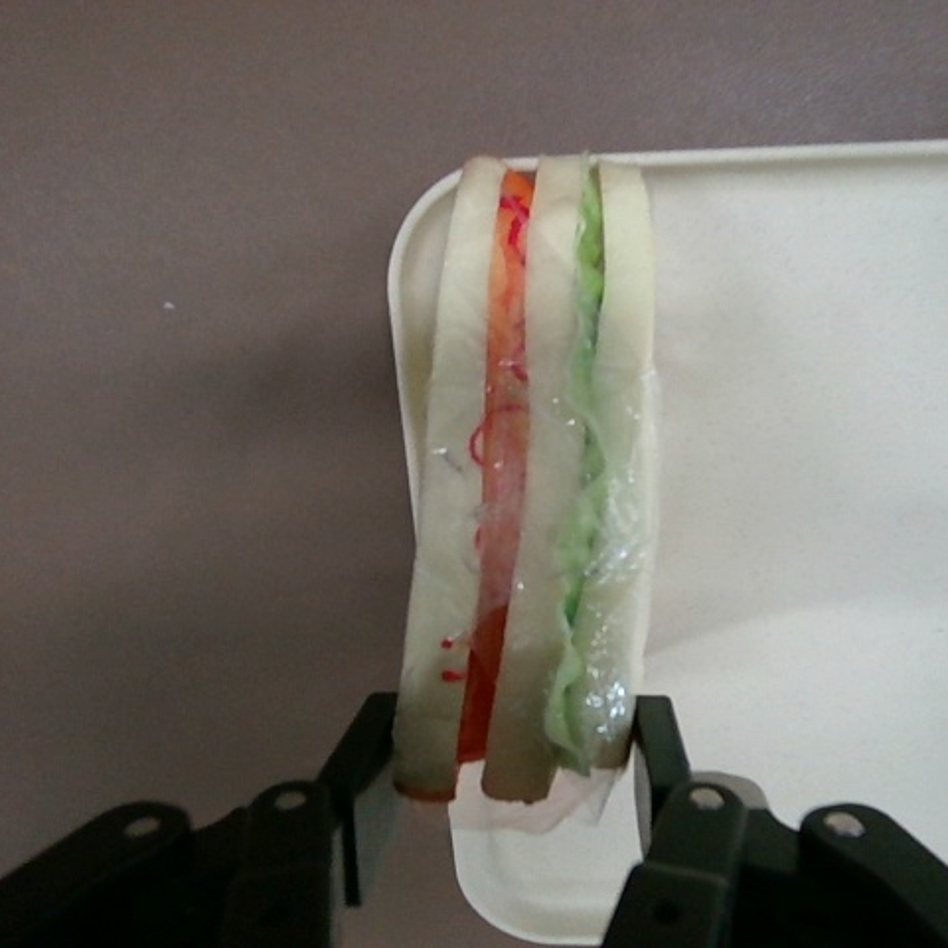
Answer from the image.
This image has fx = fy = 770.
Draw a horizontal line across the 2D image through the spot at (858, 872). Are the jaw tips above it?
yes
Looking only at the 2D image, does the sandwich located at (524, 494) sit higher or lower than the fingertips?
higher
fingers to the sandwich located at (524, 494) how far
5.5cm
